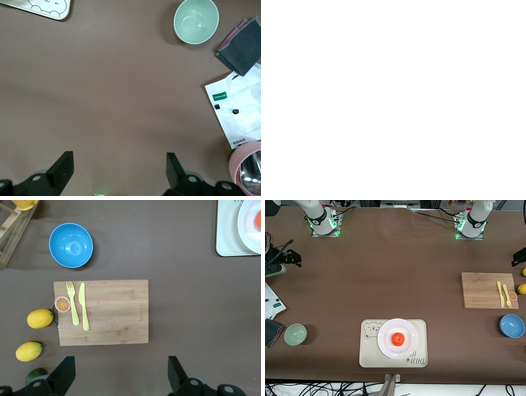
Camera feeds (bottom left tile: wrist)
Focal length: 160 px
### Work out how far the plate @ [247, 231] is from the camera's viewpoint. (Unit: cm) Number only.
55.4

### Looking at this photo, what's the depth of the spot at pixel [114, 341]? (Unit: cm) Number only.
58.8

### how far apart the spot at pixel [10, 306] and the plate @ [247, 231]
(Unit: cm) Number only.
88.9

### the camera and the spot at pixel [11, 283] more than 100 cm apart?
nope

